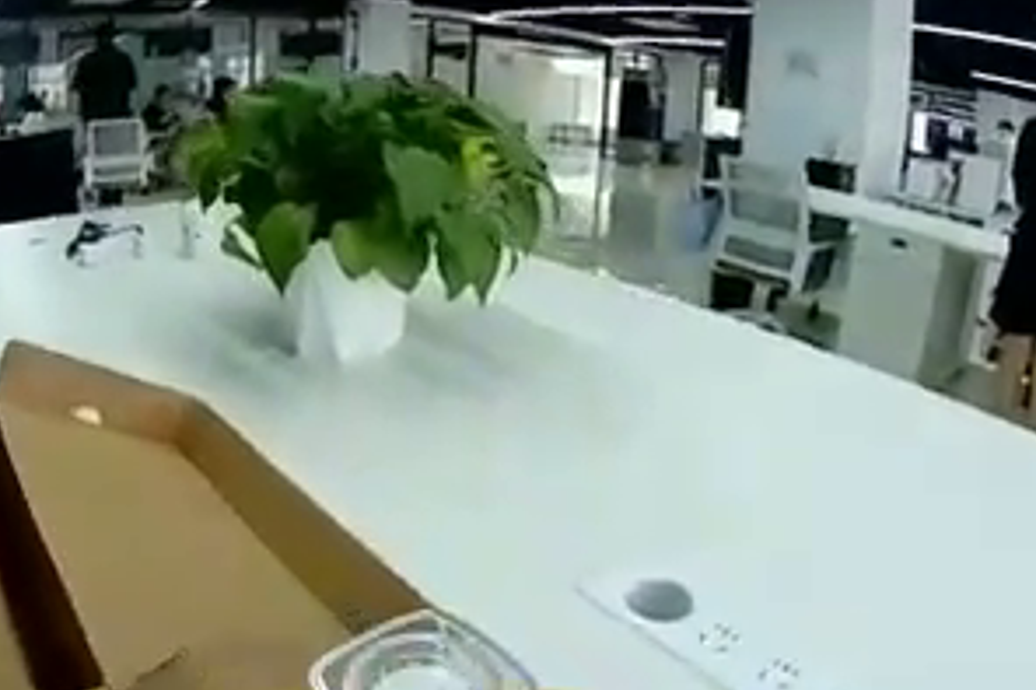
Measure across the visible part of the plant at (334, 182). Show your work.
Actual span ≈ 36.5 cm
Edges: (185, 175), (552, 194)
Span in the image = sqrt((552 - 185)^2 + (194 - 175)^2) = 367 px
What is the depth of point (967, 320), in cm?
261.7
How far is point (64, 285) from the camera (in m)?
1.00
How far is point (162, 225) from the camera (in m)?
1.44
